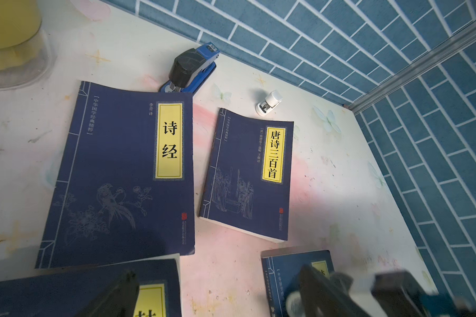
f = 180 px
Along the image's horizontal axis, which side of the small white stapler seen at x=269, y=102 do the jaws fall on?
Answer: left
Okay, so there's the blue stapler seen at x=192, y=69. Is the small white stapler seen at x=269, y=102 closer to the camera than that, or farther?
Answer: farther
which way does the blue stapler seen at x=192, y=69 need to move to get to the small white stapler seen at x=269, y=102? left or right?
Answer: right
